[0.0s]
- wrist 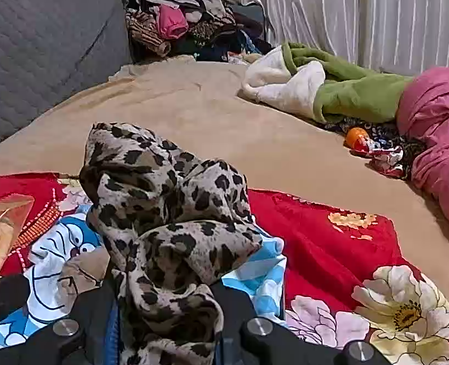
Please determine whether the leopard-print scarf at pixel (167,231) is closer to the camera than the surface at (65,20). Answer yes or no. yes
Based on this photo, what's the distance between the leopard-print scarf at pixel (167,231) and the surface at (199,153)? approximately 65.0 cm
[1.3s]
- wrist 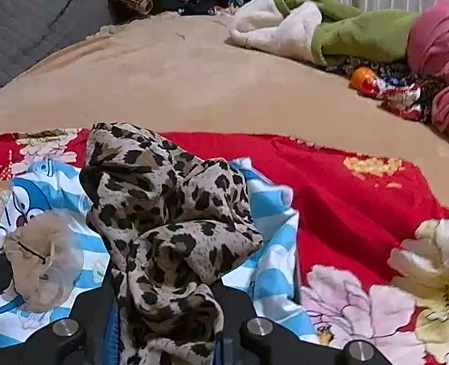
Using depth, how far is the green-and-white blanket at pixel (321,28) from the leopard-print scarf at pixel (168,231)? approximately 83.2 cm
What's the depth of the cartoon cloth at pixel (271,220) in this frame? approximately 28.2 cm
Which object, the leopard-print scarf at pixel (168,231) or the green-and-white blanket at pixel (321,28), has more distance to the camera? the green-and-white blanket
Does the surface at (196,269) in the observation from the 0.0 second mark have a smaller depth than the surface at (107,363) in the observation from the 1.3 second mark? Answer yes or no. no
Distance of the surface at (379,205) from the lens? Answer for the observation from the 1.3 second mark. approximately 30.4 cm
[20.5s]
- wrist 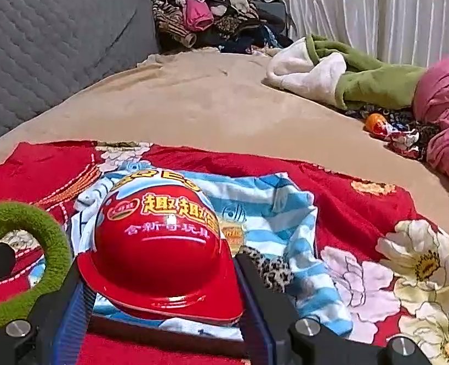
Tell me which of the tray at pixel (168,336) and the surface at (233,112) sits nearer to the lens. the tray at pixel (168,336)
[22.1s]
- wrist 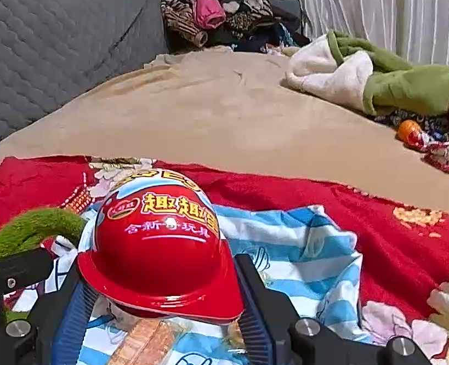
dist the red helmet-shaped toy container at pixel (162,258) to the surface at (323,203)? approximately 36.0 cm
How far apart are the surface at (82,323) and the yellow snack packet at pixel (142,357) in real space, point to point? approximately 18.5 cm
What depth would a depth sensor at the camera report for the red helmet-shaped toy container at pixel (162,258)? approximately 9.1 cm
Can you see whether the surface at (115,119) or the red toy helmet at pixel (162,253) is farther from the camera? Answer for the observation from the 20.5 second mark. the surface at (115,119)
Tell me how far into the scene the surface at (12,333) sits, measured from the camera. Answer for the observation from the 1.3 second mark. approximately 22.7 cm
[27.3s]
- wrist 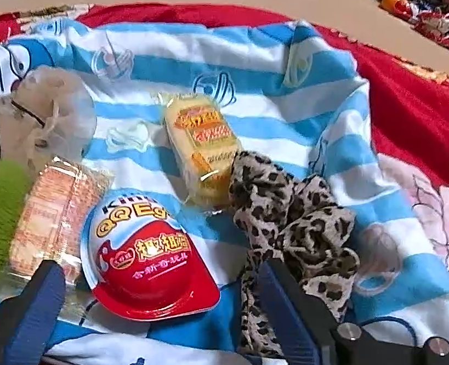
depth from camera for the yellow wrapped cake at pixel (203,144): approximately 19.6 cm
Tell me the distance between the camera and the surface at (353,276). approximately 13.2 cm
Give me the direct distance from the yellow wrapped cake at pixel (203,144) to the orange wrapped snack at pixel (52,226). approximately 9.6 cm
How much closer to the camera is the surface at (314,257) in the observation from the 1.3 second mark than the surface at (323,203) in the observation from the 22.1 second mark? 11.6 cm
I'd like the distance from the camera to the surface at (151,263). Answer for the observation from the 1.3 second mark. approximately 9.0 cm
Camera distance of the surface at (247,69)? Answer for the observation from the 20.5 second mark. approximately 132.4 cm
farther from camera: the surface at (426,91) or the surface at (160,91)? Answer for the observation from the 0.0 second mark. the surface at (160,91)
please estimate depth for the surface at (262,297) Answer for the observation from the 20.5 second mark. approximately 9.1 cm
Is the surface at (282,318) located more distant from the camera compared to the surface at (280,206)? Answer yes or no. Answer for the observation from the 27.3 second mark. no
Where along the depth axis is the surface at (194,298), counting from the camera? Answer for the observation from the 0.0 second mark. approximately 8.3 cm
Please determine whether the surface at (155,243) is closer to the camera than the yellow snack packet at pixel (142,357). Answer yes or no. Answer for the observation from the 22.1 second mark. yes
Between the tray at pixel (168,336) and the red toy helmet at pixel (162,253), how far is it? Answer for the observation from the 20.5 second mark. approximately 24.5 cm
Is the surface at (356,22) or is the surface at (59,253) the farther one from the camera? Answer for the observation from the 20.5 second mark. the surface at (356,22)
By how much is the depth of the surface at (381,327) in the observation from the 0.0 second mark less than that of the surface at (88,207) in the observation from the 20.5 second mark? 7.3 cm
